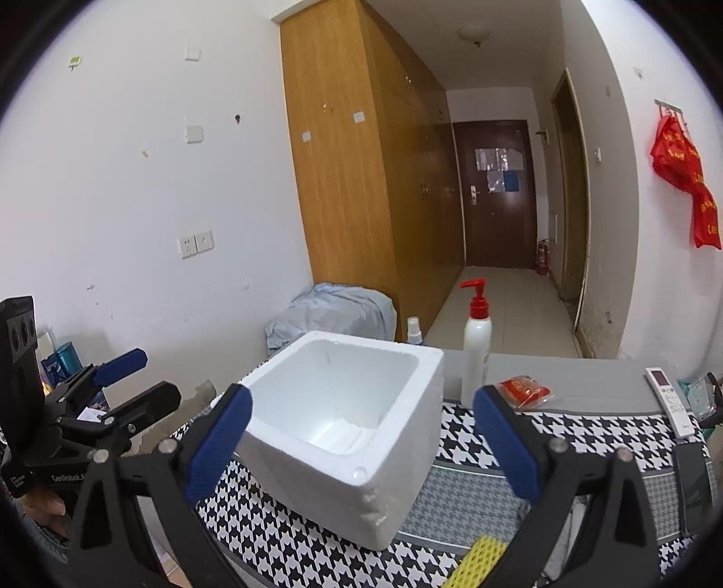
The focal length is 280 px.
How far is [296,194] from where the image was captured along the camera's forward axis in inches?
62.12

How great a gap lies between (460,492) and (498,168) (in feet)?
12.425

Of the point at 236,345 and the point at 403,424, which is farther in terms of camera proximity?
the point at 236,345

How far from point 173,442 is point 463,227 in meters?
3.933

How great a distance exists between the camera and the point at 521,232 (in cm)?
316.2

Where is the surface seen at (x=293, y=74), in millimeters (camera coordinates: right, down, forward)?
(-433, -1468, 1239)

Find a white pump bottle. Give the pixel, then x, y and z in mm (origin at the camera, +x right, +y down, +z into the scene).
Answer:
(476,348), at (156, 56, 353)

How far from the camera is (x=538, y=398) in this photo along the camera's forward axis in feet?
1.145

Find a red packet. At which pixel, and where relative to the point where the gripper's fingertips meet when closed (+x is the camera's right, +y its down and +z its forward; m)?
(524, 390), offset (0.255, 0.093, 0.239)

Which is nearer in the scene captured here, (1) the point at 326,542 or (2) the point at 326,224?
(1) the point at 326,542

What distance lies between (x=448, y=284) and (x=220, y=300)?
7.350 feet

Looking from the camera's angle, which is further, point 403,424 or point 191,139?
point 191,139

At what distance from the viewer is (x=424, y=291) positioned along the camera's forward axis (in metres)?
2.021

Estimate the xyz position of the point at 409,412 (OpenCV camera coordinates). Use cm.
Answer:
(3.7, 8.0, 20.0)

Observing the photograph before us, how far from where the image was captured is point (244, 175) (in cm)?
122.0

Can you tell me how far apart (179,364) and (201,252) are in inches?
20.13

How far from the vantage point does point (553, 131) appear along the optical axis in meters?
1.879

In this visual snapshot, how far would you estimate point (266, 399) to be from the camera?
10.97 inches

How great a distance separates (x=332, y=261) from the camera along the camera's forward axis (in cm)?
167.5
